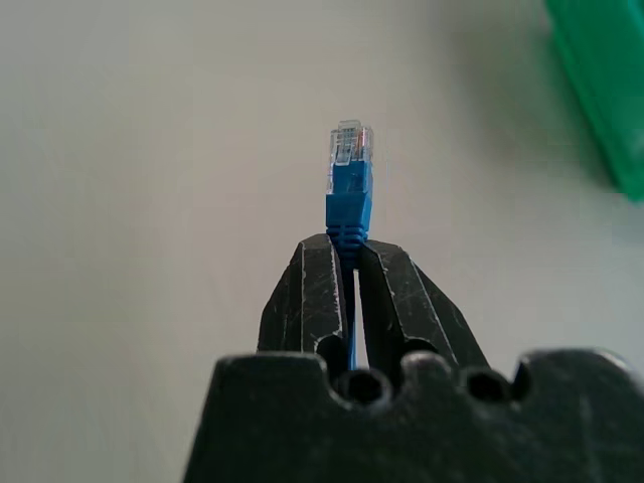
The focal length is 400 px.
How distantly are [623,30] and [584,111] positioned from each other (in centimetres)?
4.4

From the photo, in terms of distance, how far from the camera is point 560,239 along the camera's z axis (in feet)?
0.575

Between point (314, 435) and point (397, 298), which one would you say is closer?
point (314, 435)

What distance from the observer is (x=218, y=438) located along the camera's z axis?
4.8 cm

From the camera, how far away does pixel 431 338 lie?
62 mm

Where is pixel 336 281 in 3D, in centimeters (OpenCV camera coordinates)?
(0.4, 0.8, 7.5)

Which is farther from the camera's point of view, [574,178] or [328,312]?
[574,178]

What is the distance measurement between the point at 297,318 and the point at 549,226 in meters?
0.156

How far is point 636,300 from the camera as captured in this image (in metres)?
0.169

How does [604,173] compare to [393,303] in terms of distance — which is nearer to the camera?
[393,303]

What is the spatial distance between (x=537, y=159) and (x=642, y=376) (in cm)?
10.2

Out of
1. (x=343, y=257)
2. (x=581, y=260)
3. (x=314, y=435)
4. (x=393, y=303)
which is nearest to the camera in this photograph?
(x=314, y=435)

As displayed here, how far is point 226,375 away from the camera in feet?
0.181

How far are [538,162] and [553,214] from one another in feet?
0.090

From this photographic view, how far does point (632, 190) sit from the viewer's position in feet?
0.580

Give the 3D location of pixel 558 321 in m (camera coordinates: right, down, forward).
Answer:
(0.099, 0.033, 0.161)

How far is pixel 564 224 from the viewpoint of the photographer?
0.586 feet

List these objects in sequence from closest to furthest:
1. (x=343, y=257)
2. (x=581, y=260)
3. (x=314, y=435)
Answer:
(x=314, y=435), (x=343, y=257), (x=581, y=260)

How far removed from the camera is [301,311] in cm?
6.7

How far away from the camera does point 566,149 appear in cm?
19.4

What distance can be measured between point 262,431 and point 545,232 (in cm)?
17.0

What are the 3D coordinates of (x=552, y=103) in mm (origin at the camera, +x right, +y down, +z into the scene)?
(123, -71, 205)

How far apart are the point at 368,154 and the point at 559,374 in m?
0.069
